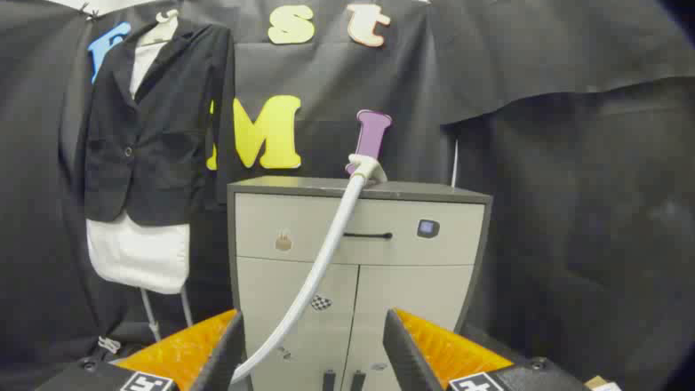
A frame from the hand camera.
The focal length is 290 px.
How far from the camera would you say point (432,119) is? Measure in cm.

Approximately 107.0 cm

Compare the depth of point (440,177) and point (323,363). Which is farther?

Point (440,177)

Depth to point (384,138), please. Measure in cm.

Approximately 108.7 cm

